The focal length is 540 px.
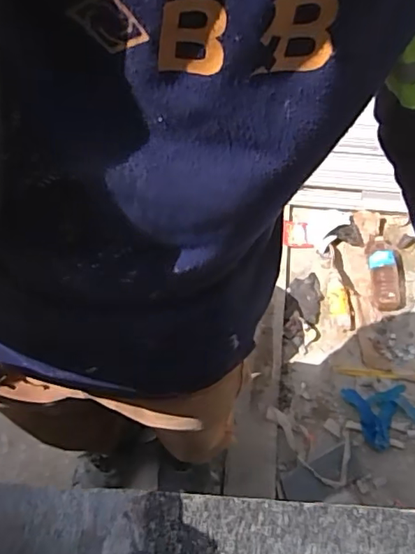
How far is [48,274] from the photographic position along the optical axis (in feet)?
1.066

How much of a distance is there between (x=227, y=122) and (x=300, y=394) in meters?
1.322

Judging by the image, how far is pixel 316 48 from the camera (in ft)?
0.695

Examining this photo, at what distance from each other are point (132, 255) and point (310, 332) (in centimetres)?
133.0

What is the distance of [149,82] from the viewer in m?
0.216

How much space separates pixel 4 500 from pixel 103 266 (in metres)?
0.134

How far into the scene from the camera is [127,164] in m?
0.246

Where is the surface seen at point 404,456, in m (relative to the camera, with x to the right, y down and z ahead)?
(0.524, 0.477, 1.378)

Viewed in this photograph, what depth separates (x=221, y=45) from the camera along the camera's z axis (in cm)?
20.1

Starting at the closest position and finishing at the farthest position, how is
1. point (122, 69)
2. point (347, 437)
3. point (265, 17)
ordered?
point (265, 17), point (122, 69), point (347, 437)

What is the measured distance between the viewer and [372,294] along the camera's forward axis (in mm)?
1607

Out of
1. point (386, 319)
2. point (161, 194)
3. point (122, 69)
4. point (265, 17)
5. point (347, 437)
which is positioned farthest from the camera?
point (386, 319)

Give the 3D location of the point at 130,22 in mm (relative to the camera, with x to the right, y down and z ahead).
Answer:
(-26, -86, 195)

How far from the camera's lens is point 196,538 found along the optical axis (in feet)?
0.864

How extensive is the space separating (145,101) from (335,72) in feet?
0.247

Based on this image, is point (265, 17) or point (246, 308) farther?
point (246, 308)

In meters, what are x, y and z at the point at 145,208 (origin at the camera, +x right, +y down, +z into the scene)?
(-0.028, -0.031, 0.260)

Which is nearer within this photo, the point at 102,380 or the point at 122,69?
the point at 122,69

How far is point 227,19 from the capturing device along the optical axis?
193 millimetres

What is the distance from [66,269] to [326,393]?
1277 mm

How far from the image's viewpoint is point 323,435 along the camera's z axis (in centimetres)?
140.2

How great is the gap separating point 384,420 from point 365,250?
1.855 feet
